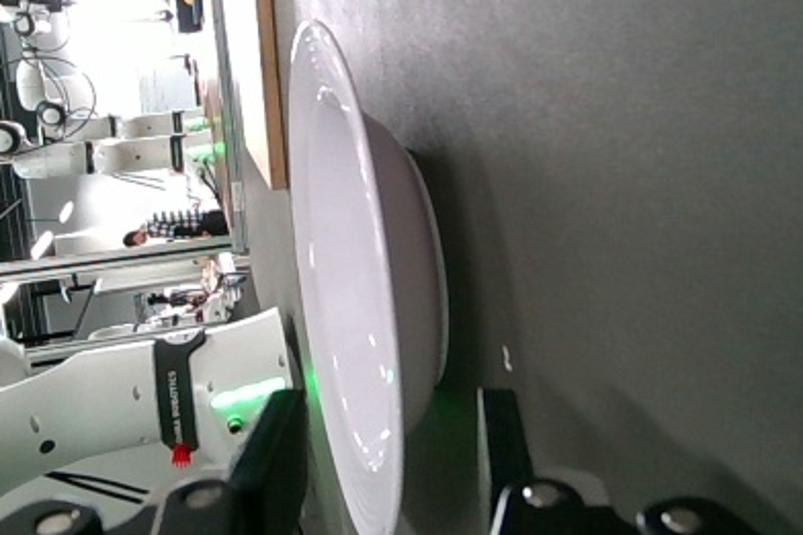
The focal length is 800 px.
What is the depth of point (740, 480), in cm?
14.0
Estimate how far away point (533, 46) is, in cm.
20.4
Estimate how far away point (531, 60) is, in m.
0.205
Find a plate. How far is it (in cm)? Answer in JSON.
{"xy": [359, 326], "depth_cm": 38.6}
